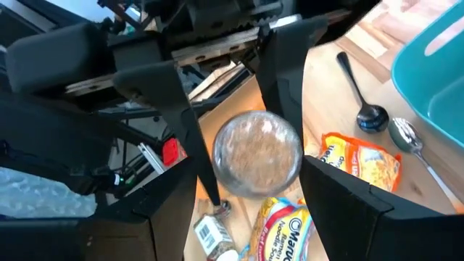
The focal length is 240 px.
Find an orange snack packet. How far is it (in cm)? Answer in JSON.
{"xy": [351, 154], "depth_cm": 34.1}
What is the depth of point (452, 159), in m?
0.30
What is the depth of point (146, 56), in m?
0.11
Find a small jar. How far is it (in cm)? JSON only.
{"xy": [216, 241], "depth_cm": 42.8}
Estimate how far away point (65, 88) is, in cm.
11.9
